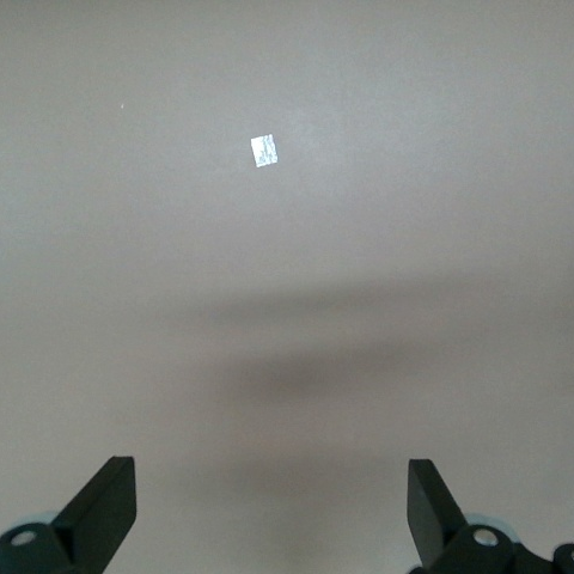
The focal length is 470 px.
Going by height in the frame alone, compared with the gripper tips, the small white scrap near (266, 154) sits higher.
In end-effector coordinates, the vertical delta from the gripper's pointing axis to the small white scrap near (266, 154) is 18.2 cm up.
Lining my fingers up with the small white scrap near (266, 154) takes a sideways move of 3.0 cm to the left.
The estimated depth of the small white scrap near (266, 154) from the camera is 50.7 cm.
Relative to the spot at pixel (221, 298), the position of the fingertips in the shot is lower.
